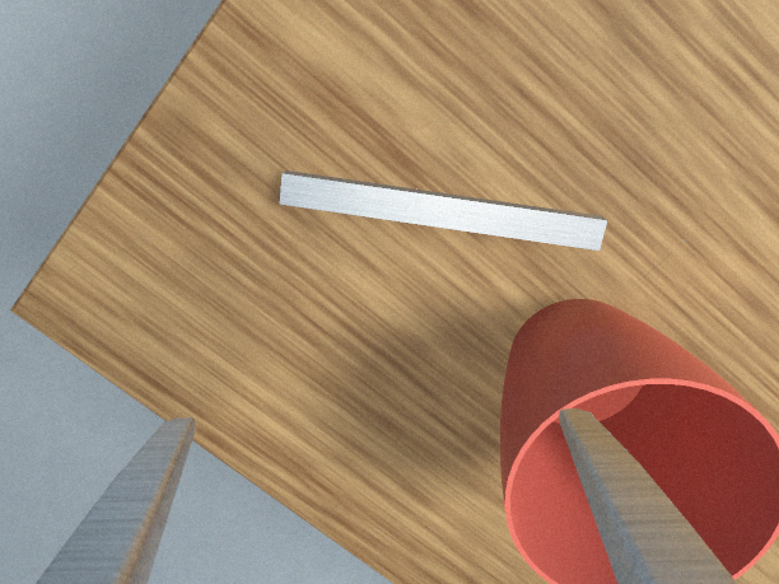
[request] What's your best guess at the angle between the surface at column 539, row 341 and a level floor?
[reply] 81°
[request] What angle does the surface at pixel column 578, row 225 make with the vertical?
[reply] 90°
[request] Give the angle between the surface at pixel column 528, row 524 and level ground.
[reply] 86°
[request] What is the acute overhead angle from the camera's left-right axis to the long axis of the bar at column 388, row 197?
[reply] 8°
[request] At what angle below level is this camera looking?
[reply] 69°
